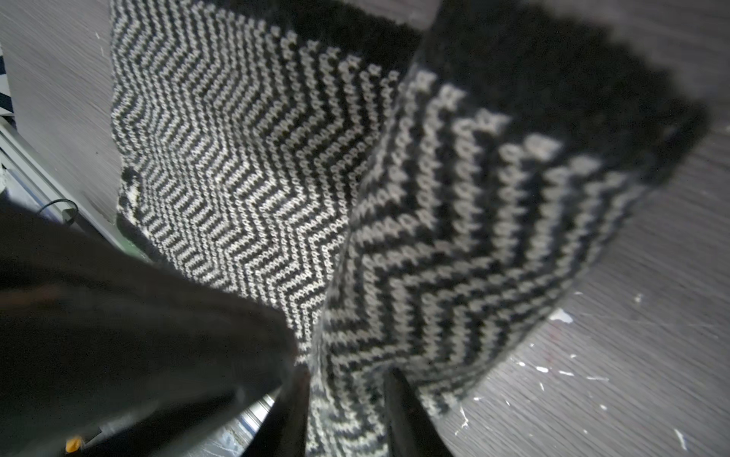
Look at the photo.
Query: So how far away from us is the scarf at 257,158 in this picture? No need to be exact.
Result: The camera is 15 cm from the scarf at 257,158.
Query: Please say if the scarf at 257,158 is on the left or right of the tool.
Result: Hmm, left.
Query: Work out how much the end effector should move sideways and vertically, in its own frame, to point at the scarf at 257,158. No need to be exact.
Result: The sideways and vertical offset from the gripper's axis to the scarf at 257,158 is 6 cm to the left and 6 cm up.
